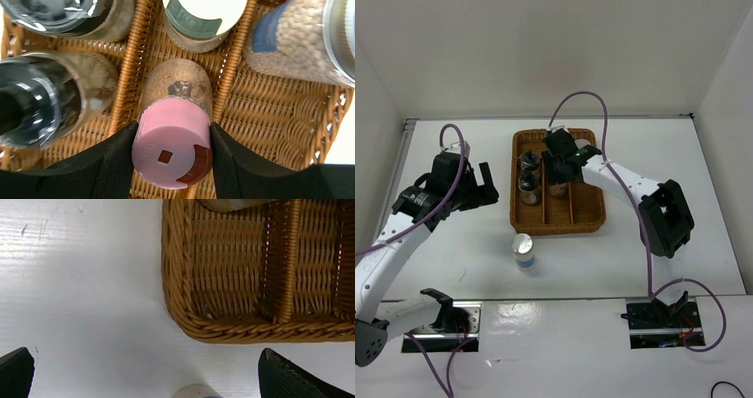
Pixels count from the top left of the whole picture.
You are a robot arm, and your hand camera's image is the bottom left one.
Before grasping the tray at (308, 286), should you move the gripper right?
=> yes
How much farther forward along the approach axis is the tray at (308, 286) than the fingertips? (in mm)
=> Roughly 185 millimeters.
